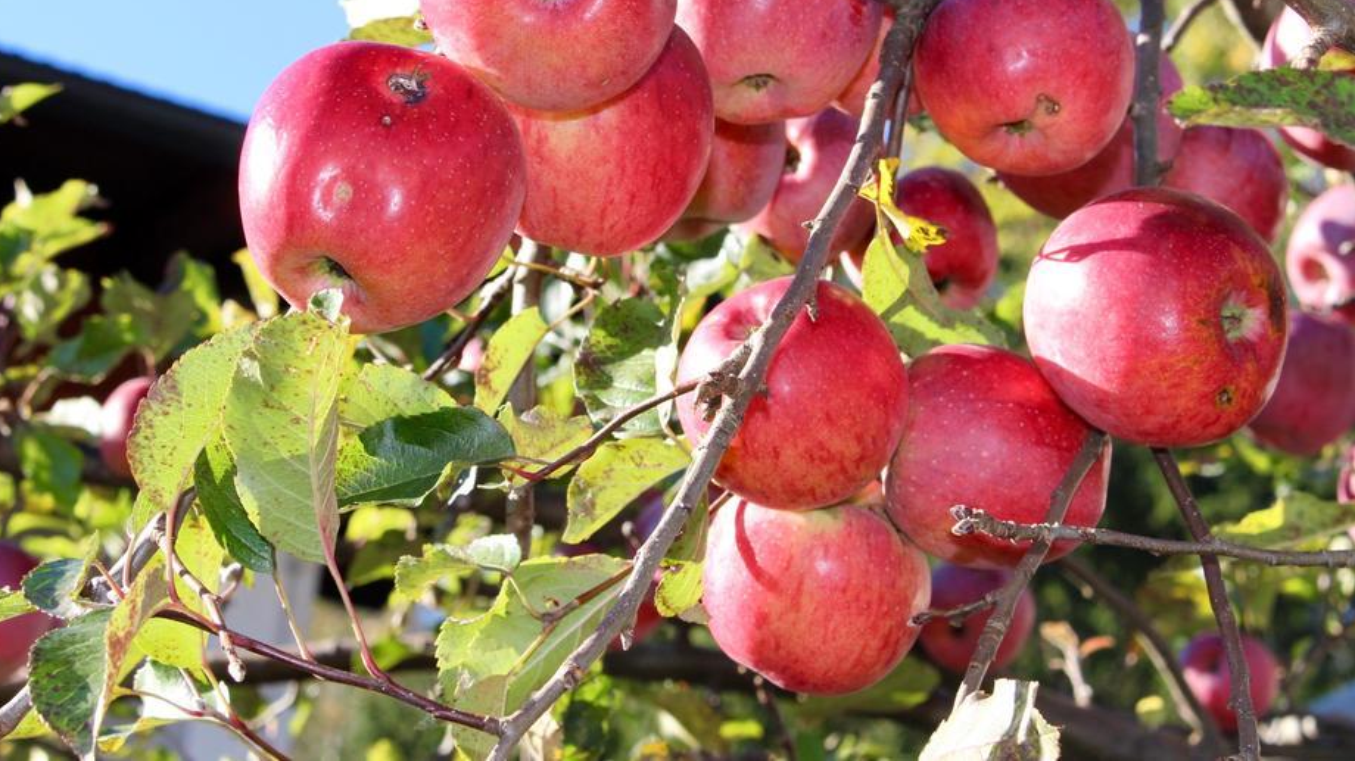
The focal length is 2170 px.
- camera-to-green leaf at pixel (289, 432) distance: 56 centimeters
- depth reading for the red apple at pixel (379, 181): 59 centimeters
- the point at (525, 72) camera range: 60 centimeters
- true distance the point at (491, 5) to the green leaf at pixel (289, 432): 13 centimeters
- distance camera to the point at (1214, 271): 65 centimeters
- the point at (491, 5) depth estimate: 59 centimeters
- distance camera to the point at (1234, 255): 66 centimeters
